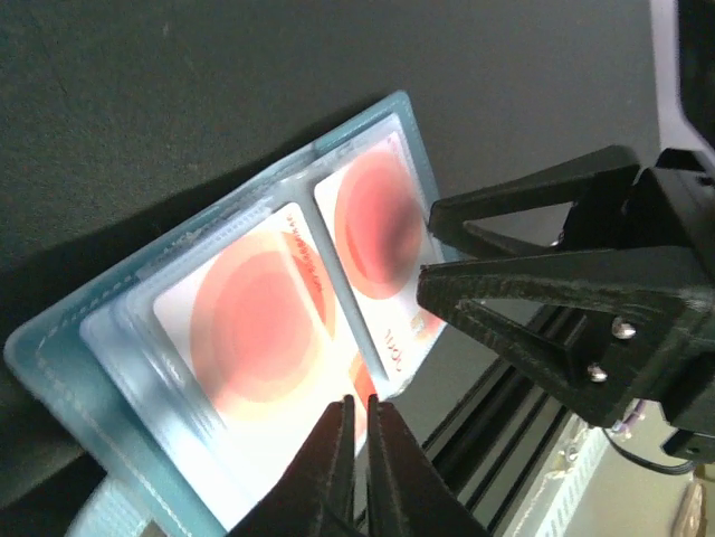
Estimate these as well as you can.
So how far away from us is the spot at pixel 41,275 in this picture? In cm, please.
About 10.0 cm.

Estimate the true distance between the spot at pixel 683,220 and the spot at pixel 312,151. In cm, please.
About 11.8 cm.

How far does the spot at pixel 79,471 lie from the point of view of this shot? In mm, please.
About 106 mm.

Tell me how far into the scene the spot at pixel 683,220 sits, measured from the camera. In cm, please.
About 13.0 cm.

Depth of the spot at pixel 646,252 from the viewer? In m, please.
About 0.123 m.

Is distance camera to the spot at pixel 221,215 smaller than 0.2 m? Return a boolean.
True

